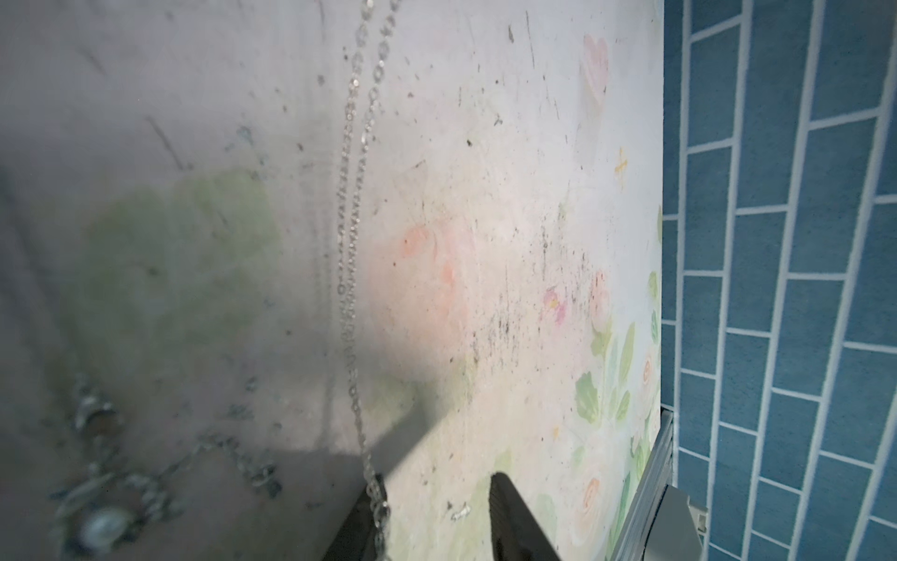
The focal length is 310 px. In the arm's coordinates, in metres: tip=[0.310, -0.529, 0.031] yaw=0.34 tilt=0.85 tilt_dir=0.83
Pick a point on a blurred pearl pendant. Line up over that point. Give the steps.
Blurred pearl pendant: pixel (102, 527)
Going straight down, the gripper lands at: (410, 460)
Error right in the image ~ -0.069 m
Error up in the image ~ 0.018 m (measured in the arm's xy plane; from this camera angle, the point appears below the landing spot)
Image right, in the arm's axes = (cos(yaw), sin(yaw)) = (cos(0.34), sin(0.34)) = (0.943, 0.333)
Image up, in the arm's axes = (-sin(yaw), cos(yaw)) = (-0.333, 0.943)
Move = error right * image right + error up * image up = -0.069 * (0.943, 0.333) + 0.018 * (-0.333, 0.943) = (-0.071, -0.006) m
Target = tip + move = (0.310, -0.529) + (-0.071, -0.006) = (0.239, -0.535) m
Distance to move = sqrt((-0.071)**2 + (-0.006)**2) = 0.071 m
Lined up before the move (within 0.02 m)? 0.071 >= 0.02, so no
